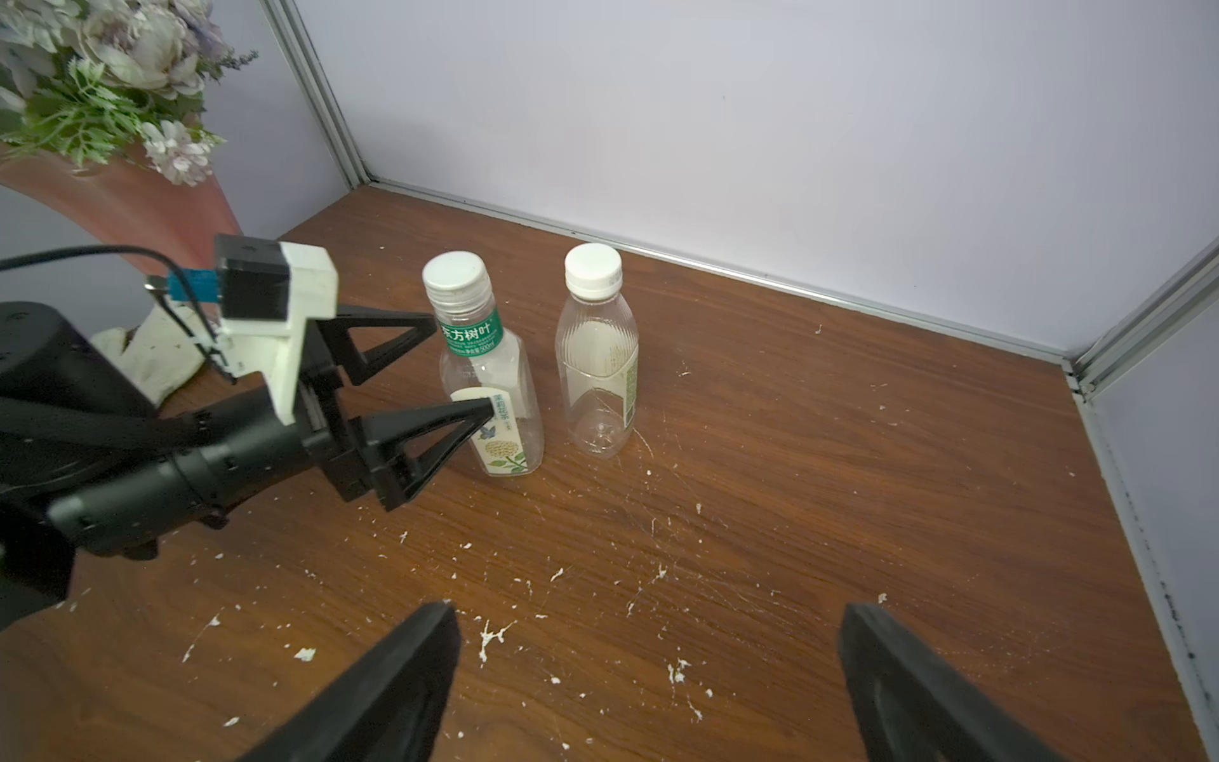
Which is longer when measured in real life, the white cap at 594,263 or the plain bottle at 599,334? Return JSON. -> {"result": "plain bottle"}
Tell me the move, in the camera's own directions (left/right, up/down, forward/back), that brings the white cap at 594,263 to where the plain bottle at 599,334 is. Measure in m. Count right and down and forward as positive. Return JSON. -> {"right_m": 0.002, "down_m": 0.047, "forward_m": 0.018}
